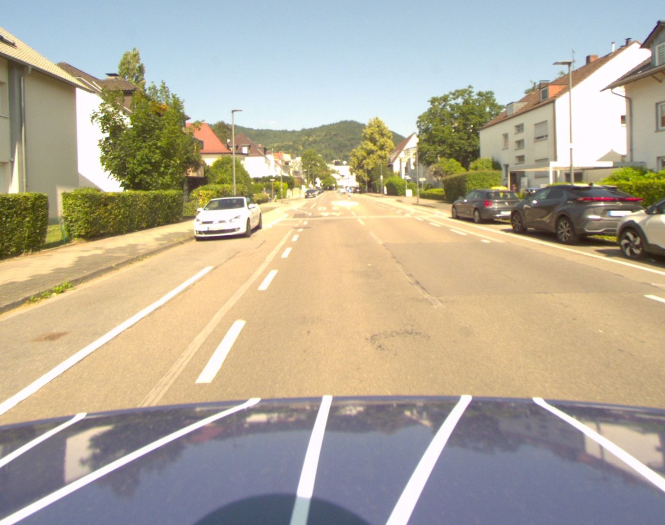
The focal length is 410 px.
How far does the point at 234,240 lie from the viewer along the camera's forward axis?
1361cm

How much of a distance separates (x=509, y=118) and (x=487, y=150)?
6.25 m

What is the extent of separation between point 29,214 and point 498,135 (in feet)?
129

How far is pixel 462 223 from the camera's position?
15727mm

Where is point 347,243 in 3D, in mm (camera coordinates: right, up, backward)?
(378, 566, -11000)

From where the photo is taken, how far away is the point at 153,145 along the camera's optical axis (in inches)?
684

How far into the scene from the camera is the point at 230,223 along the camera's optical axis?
41.7 ft

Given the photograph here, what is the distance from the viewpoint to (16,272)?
8.64 metres

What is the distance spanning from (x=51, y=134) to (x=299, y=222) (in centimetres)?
1161

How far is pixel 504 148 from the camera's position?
126ft

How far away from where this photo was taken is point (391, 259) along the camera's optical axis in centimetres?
848

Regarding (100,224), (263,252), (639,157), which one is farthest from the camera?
(639,157)

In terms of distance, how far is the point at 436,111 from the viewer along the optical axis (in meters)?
57.6

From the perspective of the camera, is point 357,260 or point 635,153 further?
point 635,153

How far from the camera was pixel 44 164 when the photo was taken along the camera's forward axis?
16.9 m

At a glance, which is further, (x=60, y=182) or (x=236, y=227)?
(x=60, y=182)

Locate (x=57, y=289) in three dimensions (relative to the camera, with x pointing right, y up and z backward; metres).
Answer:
(-4.76, -0.43, -7.22)

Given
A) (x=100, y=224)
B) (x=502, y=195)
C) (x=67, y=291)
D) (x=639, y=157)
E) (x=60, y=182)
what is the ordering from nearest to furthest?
(x=67, y=291)
(x=100, y=224)
(x=502, y=195)
(x=60, y=182)
(x=639, y=157)

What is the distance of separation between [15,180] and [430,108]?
176 feet

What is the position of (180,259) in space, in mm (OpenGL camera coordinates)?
(-3831, 120, -10424)

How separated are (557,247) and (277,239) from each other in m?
8.13

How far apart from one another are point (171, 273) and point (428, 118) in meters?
54.3

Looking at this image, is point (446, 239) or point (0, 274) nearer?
point (0, 274)
